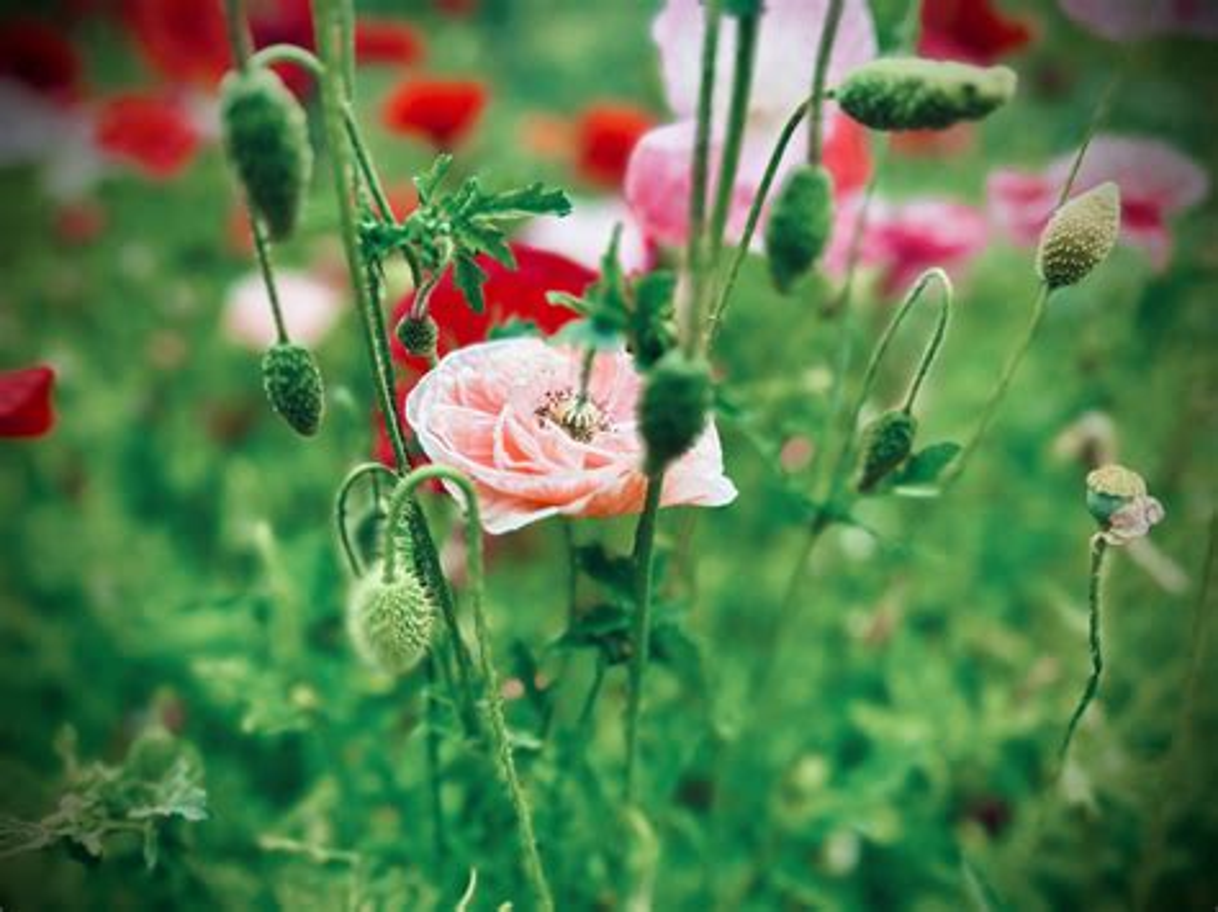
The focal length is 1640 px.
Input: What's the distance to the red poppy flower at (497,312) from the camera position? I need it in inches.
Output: Approximately 15.5 inches.
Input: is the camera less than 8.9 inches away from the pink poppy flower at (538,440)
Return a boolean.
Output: False
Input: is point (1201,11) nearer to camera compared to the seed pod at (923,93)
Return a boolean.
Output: False
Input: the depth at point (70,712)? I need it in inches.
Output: Its depth is about 22.3 inches.
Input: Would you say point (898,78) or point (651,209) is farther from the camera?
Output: Looks like point (651,209).
